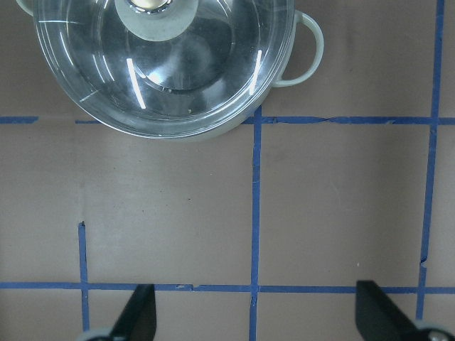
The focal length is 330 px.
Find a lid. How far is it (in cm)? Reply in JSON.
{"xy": [164, 64], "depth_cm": 41.3}
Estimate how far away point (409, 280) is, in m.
0.463
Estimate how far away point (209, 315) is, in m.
0.474
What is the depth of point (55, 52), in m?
0.312
